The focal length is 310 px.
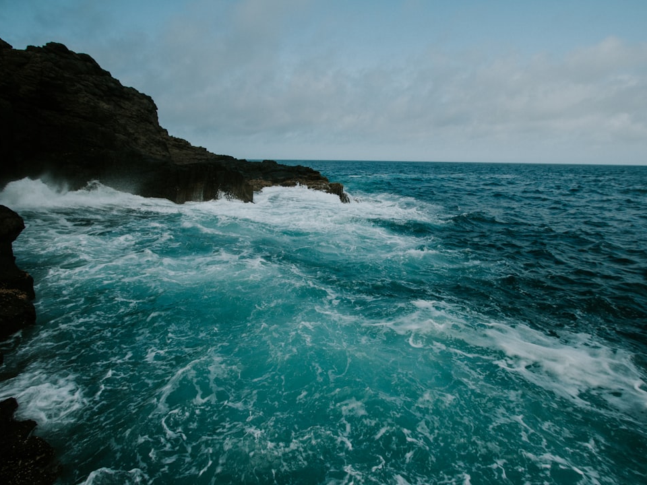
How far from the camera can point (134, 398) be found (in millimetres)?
6155

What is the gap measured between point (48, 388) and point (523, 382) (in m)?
9.69

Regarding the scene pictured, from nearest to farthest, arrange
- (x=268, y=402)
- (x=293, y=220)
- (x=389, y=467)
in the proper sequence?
(x=389, y=467)
(x=268, y=402)
(x=293, y=220)

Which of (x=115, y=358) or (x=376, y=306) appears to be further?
(x=376, y=306)

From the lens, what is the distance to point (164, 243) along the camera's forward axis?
14579mm

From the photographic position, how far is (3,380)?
20.6 ft

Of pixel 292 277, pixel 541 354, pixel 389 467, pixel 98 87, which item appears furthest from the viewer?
pixel 98 87

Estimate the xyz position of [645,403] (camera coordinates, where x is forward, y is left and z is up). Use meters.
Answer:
(6.05, -6.52, -3.25)

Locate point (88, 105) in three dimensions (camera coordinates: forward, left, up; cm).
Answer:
(2090, 1534, 898)

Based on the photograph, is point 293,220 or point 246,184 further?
point 246,184

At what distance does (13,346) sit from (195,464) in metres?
5.58

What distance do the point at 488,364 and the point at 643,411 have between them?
2.77 meters

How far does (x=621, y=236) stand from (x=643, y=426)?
16.8 m

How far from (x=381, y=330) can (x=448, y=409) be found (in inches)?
109

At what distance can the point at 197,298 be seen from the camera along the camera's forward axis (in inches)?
393

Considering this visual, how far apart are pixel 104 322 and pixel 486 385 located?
956 cm

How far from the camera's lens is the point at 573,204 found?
2881 cm

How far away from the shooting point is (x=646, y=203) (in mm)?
29385

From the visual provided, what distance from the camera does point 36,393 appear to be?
6.05 metres

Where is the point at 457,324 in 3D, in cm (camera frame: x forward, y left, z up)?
(873, -385, -234)

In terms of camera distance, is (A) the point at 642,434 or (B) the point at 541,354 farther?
(B) the point at 541,354

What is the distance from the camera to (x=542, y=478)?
15.4 feet

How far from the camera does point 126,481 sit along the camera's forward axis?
4.67m
